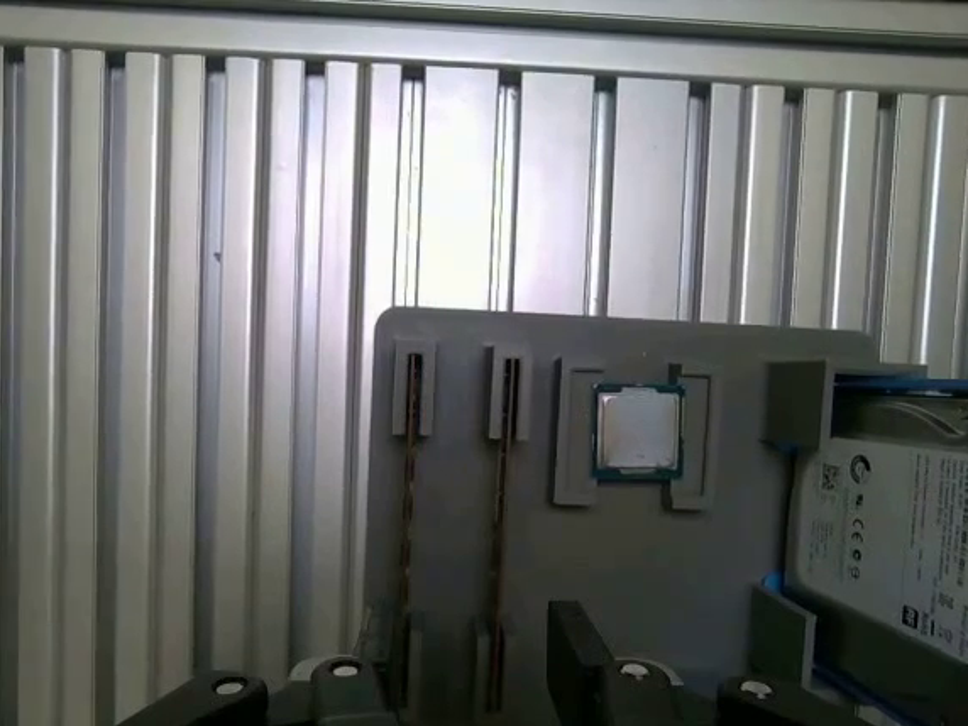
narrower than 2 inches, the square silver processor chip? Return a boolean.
true

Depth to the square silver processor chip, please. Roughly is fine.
around 10 inches

